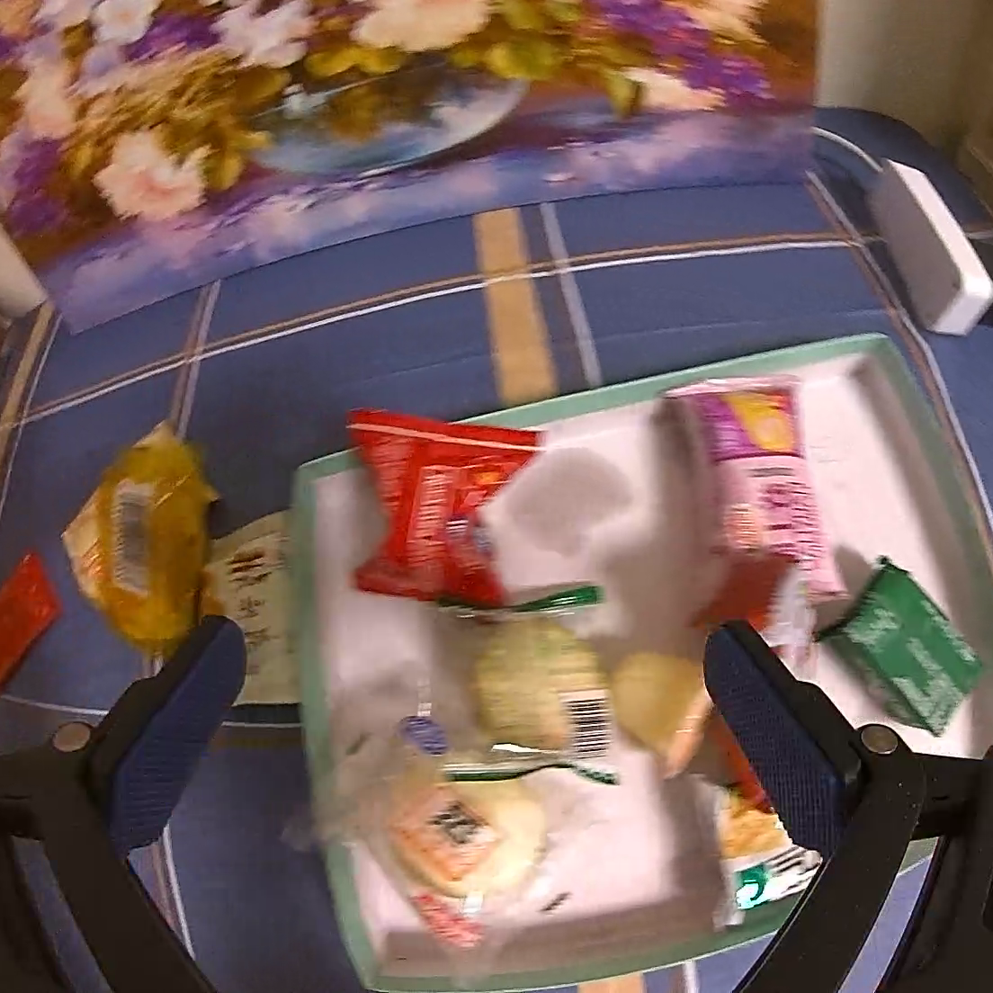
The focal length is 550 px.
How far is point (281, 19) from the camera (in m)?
0.220
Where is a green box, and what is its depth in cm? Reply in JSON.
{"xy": [892, 638], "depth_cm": 15.9}
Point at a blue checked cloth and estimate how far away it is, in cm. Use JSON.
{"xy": [258, 362], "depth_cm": 31.5}
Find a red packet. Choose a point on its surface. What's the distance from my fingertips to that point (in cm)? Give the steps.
Where the fingertips would meet: at (473, 609), depth ≈ 12.9 cm
Red packet: at (438, 470), depth ≈ 19.9 cm
Forward = object depth − fingertip depth = 19.9 − 12.9 = 7.0 cm
Right of the fingertips ≈ -1.2 cm
Down from the fingertips ≈ -3.2 cm
Distance = √(forward² + right² + down²) = √(7.0² + (-1.2)² + (-3.2)²) = 7.8 cm
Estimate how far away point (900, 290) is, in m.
0.253
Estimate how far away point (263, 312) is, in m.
0.333
